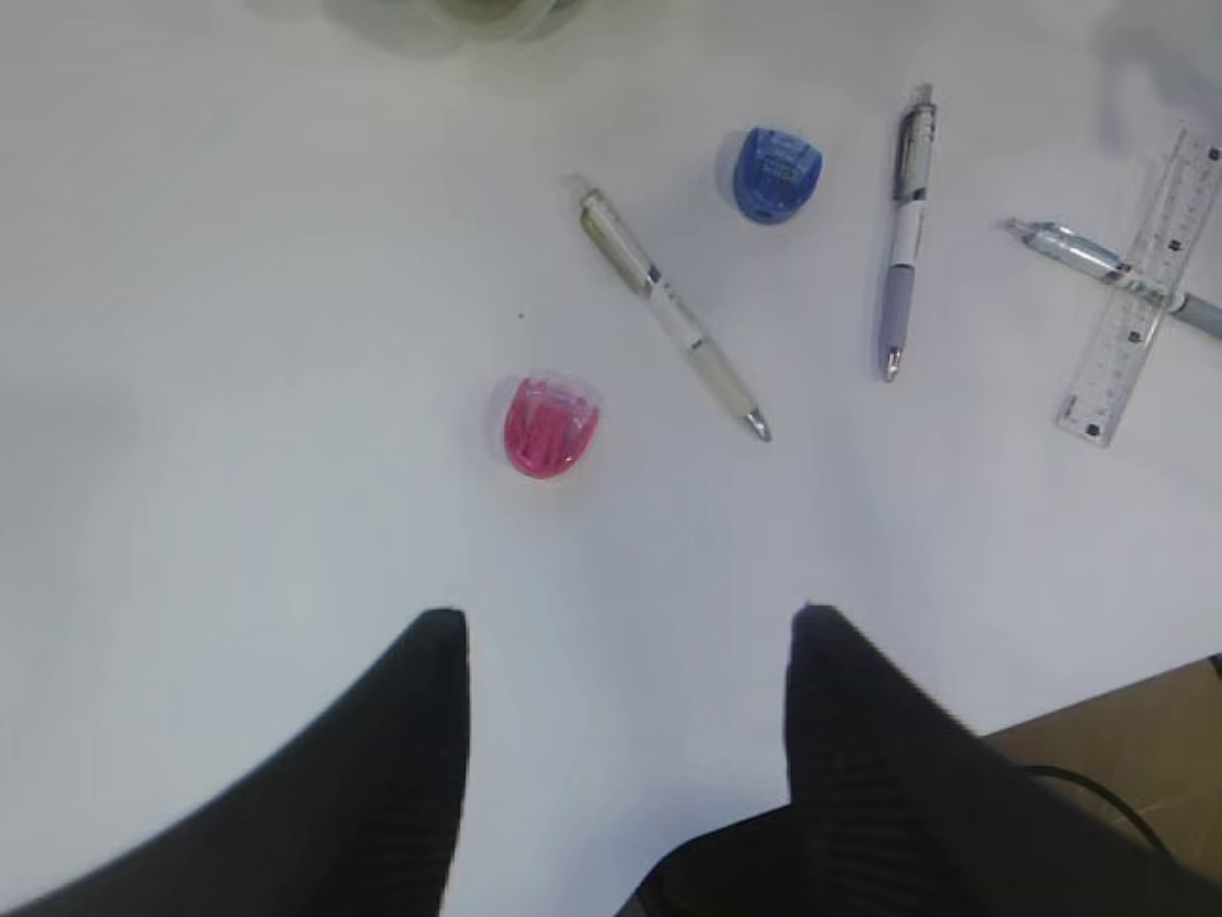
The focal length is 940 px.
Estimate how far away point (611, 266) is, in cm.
43.0
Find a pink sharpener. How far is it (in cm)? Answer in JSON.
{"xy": [547, 425], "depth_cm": 40.2}
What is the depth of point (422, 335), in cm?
41.2
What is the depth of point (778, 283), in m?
0.441
